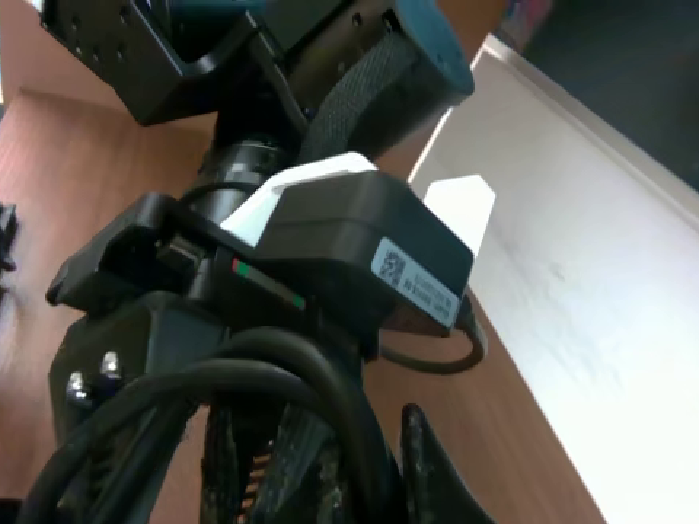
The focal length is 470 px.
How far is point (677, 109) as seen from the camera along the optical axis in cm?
108.3

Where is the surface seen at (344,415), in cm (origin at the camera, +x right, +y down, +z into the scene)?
(-0.1, 2.6, 8.0)

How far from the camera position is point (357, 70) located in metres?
0.165

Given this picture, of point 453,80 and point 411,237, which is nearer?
point 411,237

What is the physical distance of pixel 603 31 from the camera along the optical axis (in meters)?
1.037

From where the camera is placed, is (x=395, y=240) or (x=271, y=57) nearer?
(x=395, y=240)

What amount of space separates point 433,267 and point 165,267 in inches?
3.17

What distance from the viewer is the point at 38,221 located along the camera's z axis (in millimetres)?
653

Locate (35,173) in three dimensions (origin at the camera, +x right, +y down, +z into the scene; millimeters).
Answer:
(-450, -127, 719)

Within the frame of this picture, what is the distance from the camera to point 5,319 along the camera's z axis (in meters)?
0.534

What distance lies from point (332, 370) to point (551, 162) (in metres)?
0.823

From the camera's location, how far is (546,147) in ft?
2.663

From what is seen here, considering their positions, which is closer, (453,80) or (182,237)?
(182,237)

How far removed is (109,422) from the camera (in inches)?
4.38

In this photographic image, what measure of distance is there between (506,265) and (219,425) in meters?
0.773

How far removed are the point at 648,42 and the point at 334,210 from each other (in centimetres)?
125.6

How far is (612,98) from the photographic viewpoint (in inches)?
43.33

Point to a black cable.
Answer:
(293,363)
